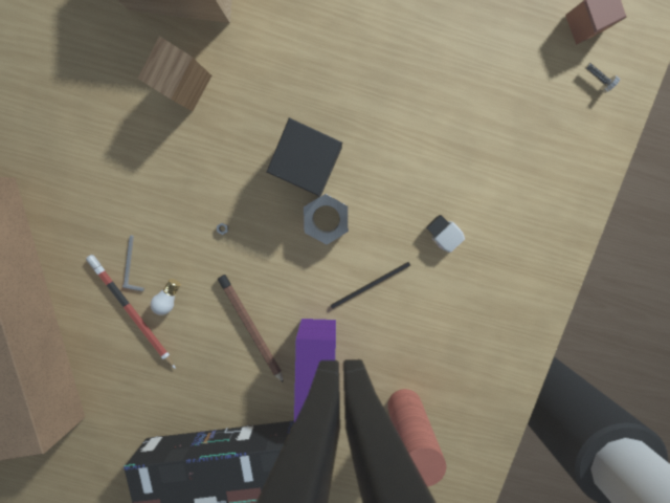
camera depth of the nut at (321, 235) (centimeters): 33.2
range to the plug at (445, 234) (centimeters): 33.7
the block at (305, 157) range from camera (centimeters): 29.7
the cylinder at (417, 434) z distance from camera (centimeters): 30.5
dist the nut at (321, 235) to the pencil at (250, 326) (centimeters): 11.2
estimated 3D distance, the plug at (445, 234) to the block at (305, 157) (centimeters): 14.1
